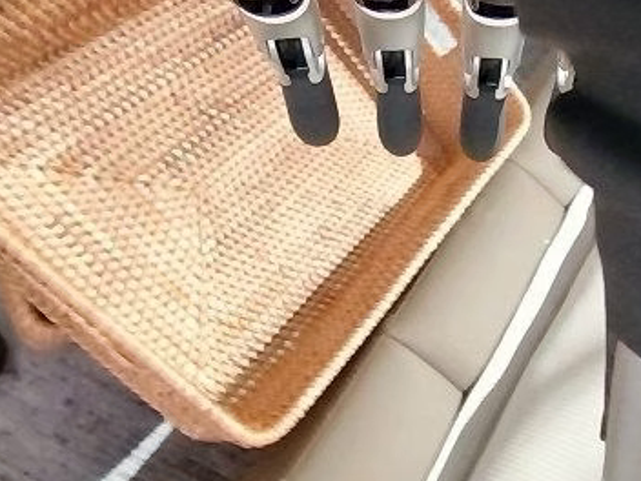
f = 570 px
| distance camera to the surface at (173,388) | 34.4 centimetres. |
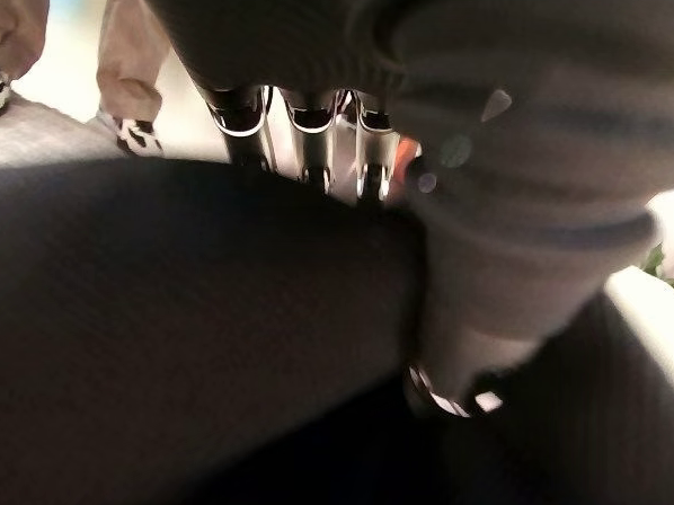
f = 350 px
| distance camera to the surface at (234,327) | 6.4 centimetres. |
